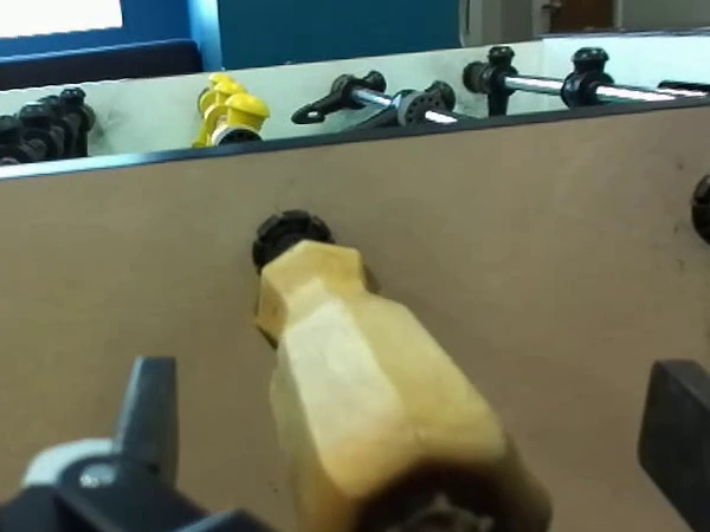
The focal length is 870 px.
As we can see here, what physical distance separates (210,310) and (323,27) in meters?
1.500

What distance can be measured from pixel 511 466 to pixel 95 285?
183mm

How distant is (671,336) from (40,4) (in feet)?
8.510

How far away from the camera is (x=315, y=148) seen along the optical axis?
0.280 m

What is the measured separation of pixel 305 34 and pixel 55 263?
4.924 ft

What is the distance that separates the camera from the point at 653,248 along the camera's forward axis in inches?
12.16

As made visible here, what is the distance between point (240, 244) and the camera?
0.919 feet

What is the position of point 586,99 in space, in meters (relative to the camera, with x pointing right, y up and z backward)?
(0.173, 0.126, -0.693)

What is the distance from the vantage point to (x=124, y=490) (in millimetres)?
109

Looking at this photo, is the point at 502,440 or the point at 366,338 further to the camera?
the point at 366,338

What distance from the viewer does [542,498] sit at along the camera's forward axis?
0.128 metres

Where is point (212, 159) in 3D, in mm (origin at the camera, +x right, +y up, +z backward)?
(-46, 34, -274)

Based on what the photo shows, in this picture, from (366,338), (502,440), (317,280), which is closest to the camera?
(502,440)

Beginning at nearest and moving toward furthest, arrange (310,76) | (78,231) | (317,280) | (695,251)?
(317,280) < (78,231) < (695,251) < (310,76)

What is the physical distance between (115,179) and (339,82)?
630 millimetres

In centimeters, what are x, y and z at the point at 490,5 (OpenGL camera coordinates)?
(58.2, 114.8, -397.1)

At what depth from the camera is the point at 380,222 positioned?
288mm

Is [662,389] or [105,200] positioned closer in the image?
[662,389]

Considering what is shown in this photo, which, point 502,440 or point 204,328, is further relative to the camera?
point 204,328

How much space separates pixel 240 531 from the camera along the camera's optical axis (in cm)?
9.5

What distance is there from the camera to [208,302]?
0.923 ft

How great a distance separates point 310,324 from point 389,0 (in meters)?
1.633

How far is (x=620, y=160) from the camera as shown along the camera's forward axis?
0.301m
